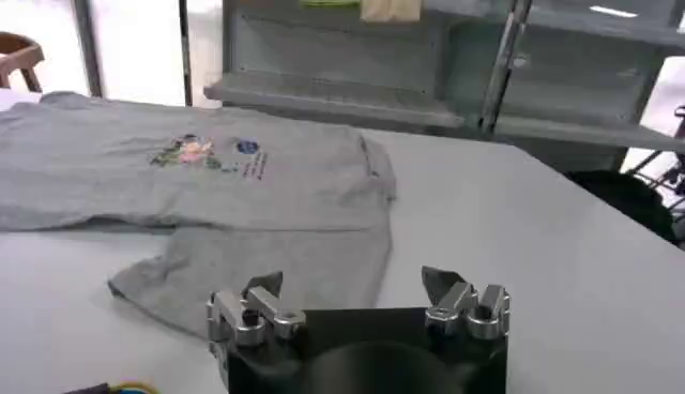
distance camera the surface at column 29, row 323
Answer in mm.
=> Its depth is about 215 millimeters.
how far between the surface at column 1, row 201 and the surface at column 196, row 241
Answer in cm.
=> Just about 18.7 centimeters.
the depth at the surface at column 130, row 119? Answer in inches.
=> Around 23.0 inches.
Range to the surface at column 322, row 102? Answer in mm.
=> Depth: 1209 millimeters.
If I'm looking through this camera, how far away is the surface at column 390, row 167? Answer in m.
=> 0.529 meters, roughly.
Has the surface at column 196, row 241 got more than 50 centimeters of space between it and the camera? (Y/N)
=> N
